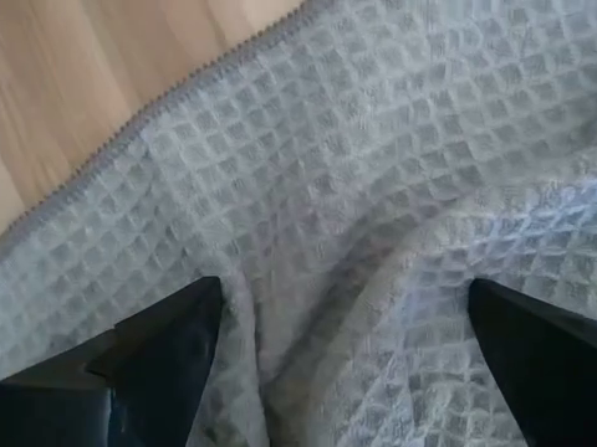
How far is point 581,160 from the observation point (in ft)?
0.328

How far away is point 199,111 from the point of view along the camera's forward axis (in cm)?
12.3

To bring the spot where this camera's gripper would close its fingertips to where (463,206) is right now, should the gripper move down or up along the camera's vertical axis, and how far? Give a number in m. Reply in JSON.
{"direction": "up", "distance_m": 0.023}

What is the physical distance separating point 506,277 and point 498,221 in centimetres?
1.8

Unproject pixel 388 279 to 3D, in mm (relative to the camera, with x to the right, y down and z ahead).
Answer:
(24, 15, 106)

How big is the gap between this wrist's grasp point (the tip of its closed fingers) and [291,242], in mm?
23

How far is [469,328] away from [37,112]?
5.75 inches

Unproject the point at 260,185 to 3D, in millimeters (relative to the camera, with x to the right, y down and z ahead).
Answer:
(-11, -11, 122)

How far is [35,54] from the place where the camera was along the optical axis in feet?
0.421

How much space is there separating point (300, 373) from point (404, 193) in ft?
0.201

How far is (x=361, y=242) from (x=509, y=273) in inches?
1.63

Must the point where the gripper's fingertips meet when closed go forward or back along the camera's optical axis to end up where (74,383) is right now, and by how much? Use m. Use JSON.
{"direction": "back", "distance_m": 0.053}

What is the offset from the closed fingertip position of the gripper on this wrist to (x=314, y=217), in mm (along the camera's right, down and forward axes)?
(-9, -21, 8)

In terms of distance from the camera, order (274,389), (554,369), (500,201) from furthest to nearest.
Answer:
1. (274,389)
2. (500,201)
3. (554,369)

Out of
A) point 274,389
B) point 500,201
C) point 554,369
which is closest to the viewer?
point 554,369

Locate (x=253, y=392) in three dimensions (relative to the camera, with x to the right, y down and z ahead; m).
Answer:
(-0.013, 0.049, 0.117)

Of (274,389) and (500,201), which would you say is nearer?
(500,201)

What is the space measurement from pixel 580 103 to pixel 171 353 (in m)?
0.124

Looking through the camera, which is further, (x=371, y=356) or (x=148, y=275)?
(x=148, y=275)

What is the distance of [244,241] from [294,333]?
3.1cm

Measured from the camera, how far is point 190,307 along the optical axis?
0.085m

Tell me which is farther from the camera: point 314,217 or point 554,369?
point 314,217

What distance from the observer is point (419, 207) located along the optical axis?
0.115m

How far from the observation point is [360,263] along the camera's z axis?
11.8cm

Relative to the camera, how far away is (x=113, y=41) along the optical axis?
0.411ft

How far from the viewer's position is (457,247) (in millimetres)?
104

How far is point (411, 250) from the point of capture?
0.105 m
